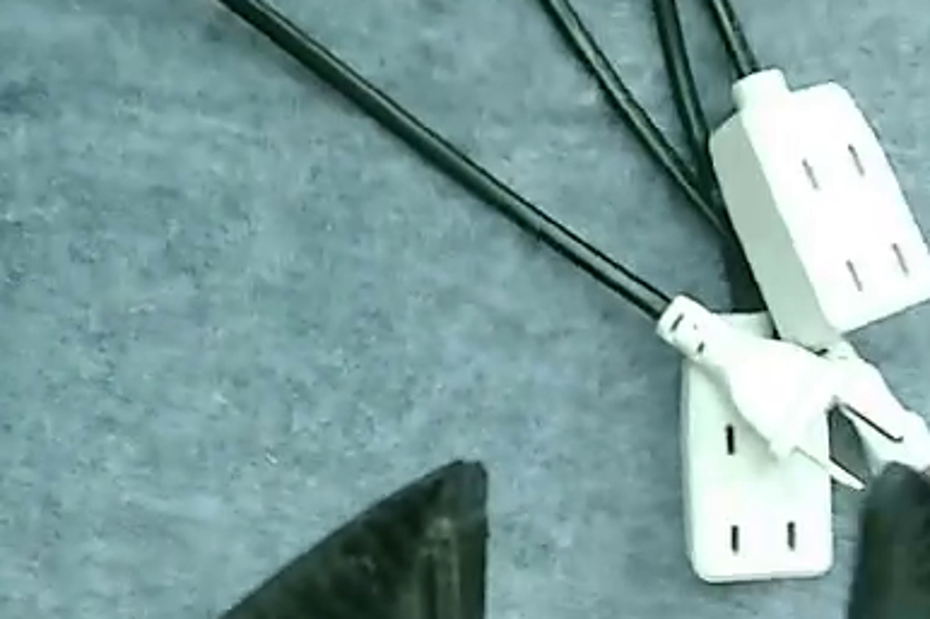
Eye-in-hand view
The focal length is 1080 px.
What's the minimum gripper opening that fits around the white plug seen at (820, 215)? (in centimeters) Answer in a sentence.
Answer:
To grasp the white plug seen at (820, 215), the gripper must open about 3.3 cm.
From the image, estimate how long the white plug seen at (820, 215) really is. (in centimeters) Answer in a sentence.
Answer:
The true length of the white plug seen at (820, 215), not its pixel size, is 5.6 cm.
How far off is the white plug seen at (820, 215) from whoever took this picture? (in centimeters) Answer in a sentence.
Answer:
The camera depth at the white plug seen at (820, 215) is 21.6 cm.
